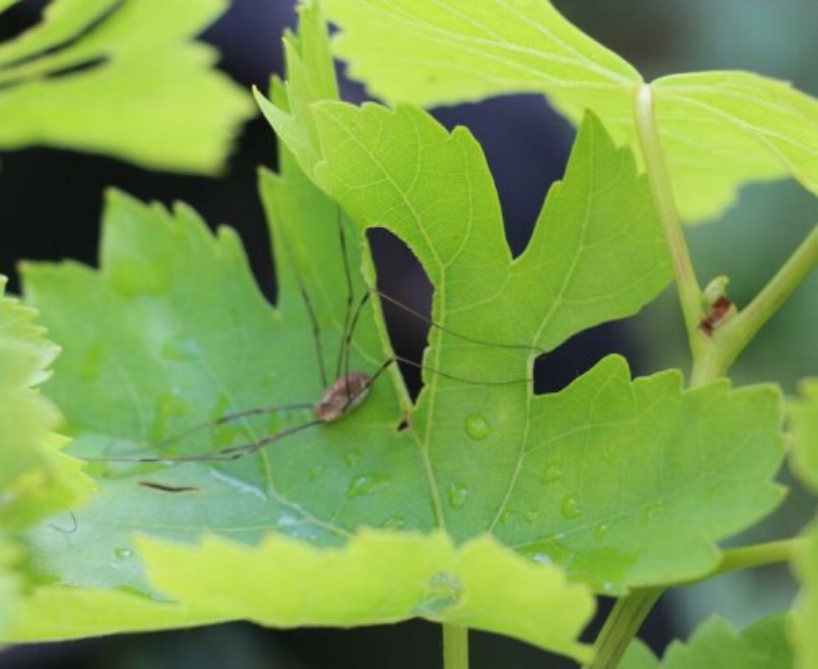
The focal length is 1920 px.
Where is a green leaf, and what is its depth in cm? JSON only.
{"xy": [463, 414], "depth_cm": 35.5}
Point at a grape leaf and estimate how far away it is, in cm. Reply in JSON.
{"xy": [378, 586], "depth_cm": 28.0}
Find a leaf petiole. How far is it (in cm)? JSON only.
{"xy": [666, 211], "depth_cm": 34.4}
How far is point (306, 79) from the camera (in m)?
0.35
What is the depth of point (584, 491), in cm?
33.2
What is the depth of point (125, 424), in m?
0.40
